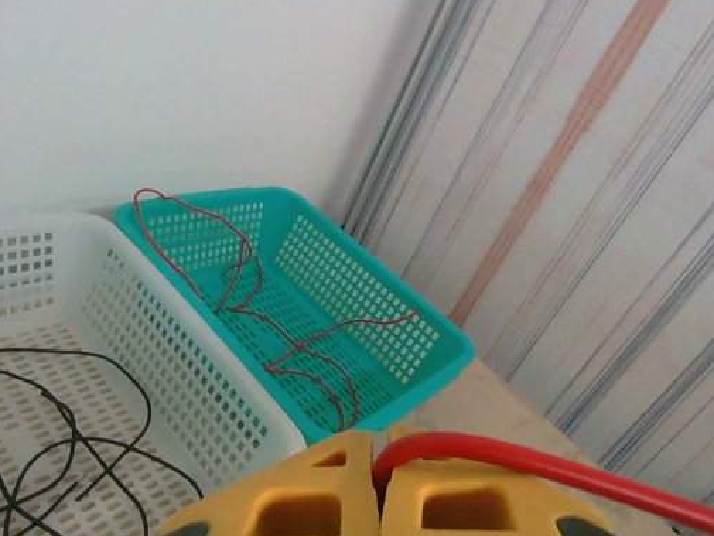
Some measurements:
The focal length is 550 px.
nearer the camera, the spot at 58,226 or the spot at 433,135 ... The spot at 58,226
nearer the camera, the spot at 498,474 or the spot at 40,241 ... The spot at 498,474
the spot at 180,71 depth ... 25.1 inches
lens-to-spot at 676,451 distance ... 27.9 inches
the spot at 135,143 camera depth ... 25.9 inches
